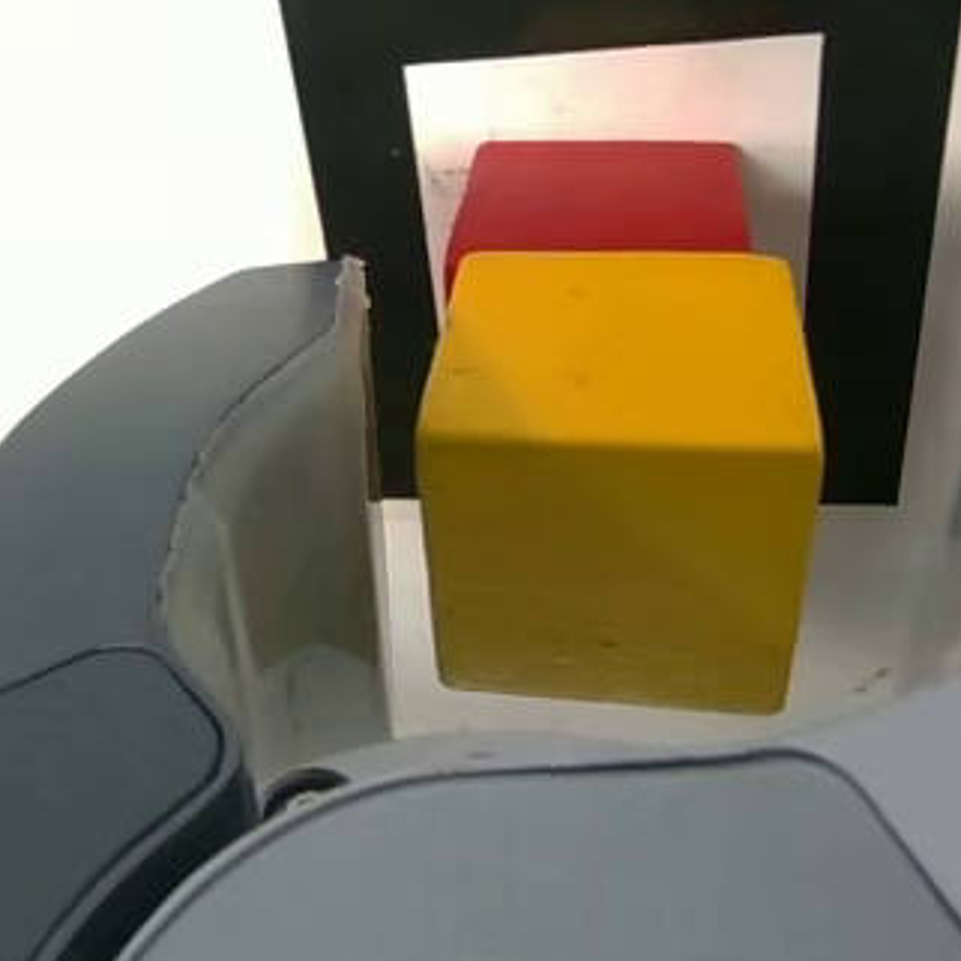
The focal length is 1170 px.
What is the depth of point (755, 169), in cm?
18.0
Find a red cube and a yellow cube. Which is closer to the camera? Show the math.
Red cube: pixel (534, 193), depth ≈ 17.1 cm
Yellow cube: pixel (621, 453), depth ≈ 11.8 cm
Depths: 11.8 < 17.1
Answer: yellow cube
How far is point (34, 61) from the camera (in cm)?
19.5
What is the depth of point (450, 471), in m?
0.123
